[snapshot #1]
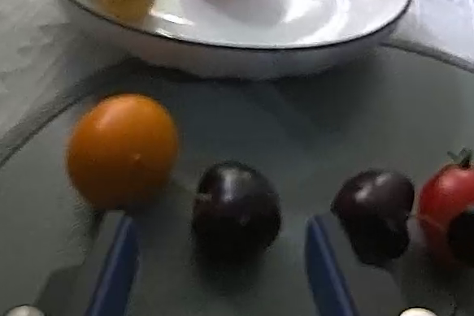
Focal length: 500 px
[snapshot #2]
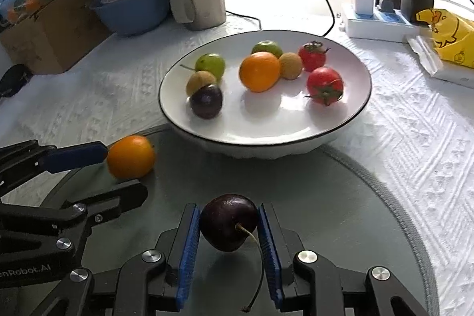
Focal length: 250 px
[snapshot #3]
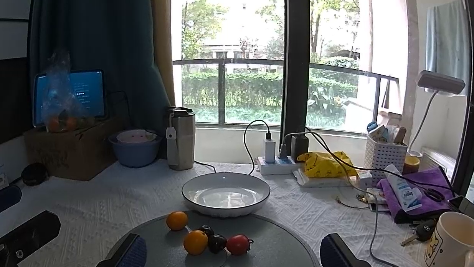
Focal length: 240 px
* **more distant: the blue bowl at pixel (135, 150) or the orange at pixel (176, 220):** blue bowl
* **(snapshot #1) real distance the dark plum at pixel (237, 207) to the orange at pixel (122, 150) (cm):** 4
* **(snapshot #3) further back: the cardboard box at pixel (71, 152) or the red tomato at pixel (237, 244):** cardboard box
